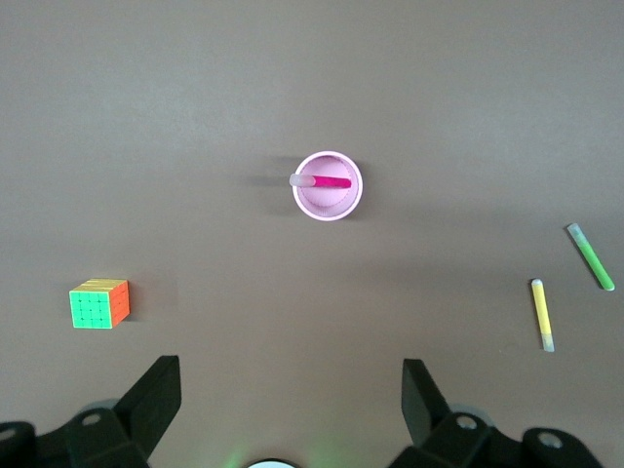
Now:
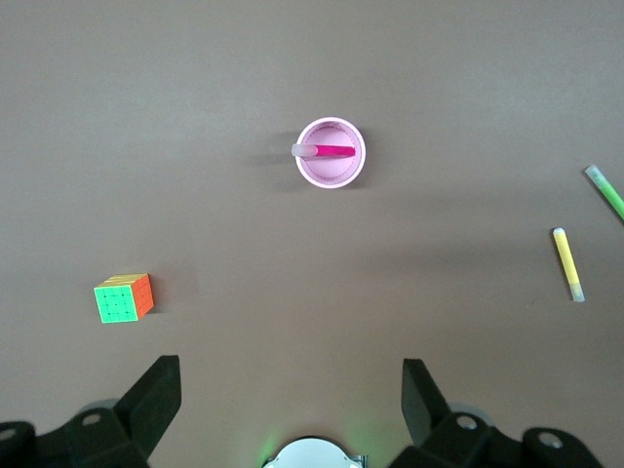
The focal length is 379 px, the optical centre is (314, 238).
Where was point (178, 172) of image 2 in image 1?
[171, 182]
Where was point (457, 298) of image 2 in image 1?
[434, 337]
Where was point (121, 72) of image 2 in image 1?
[124, 75]
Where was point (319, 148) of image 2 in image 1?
[317, 179]
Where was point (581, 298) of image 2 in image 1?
[551, 349]
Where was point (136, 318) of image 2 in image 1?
[109, 326]
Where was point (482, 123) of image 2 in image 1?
[476, 171]
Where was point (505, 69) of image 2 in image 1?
[504, 123]
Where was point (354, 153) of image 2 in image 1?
[350, 185]
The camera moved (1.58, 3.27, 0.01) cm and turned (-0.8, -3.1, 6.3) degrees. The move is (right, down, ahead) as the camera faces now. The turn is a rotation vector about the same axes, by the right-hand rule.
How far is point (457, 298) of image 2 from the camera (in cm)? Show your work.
In image 1: (434, 337)
Lens distortion: small
Without the rotation = (434, 337) rotated by (0.8, 3.1, -6.3) degrees = (467, 318)
Parallax in y = 318 - 298 = 20 px
Pixels from centre = 318 - 238 = 80 px
Depth = (focal length * move down - pixels from centre * move ahead) / parallax = (379 * 3.27 - 80 * 0.01) / 20 = (1239.33 - 0.8) / 20 = 1238.53 / 20 = 61.9 cm
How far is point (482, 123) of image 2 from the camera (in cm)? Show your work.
In image 1: (476, 171)
Lens distortion: small
Without the rotation = (476, 171) rotated by (0.8, 3.1, -6.3) degrees = (492, 145)
Parallax in y = 145 - 123 = 22 px
Pixels from centre = 145 - 238 = -93 px
Depth = (focal length * move down - pixels from centre * move ahead) / parallax = (379 * 3.27 - (-93) * 0.01) / 22 = (1239.33 - (-0.93)) / 22 = 1240.26 / 22 = 56.4 cm
